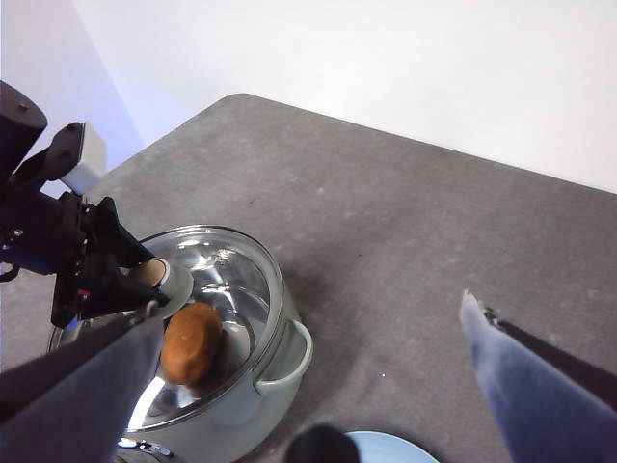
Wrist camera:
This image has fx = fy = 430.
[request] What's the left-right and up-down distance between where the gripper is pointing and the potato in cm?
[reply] Left by 13 centimetres, down by 20 centimetres.
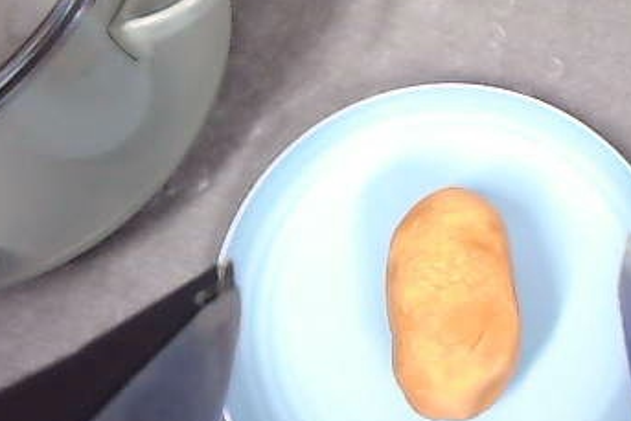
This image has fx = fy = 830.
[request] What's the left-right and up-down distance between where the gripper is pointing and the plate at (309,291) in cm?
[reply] Left by 5 centimetres, down by 13 centimetres.
